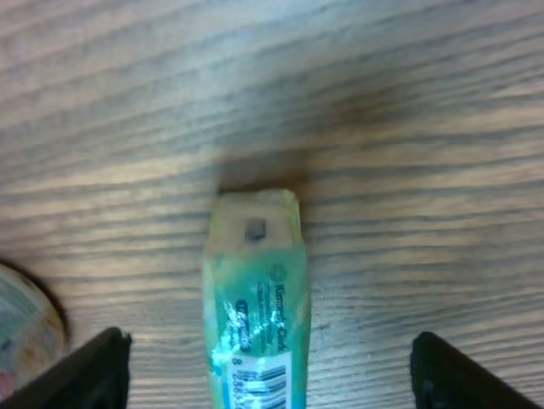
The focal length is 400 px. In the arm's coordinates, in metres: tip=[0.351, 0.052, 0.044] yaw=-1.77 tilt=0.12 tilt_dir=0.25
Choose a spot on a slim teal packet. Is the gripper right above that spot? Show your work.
Slim teal packet: at (256, 293)
Going straight down, the gripper lands at: (279, 351)
Error right in the image: about -0.005 m
Error up in the image: about 0.016 m
Image right, in the arm's axes = (cos(yaw), sin(yaw)) = (cos(-1.77), sin(-1.77)) = (-0.198, -0.980)
Image up, in the arm's axes = (-sin(yaw), cos(yaw)) = (0.980, -0.198)
Move = error right * image right + error up * image up = -0.005 * (-0.198, -0.980) + 0.016 * (0.980, -0.198) = (0.017, 0.002) m
New position = tip + move = (0.351, 0.052) + (0.017, 0.002) = (0.368, 0.054) m
Distance to move = sqrt(0.017^2 + 0.002^2) = 0.017 m
Lined up (within 0.02 m)? 0.017 < 0.02, so yes
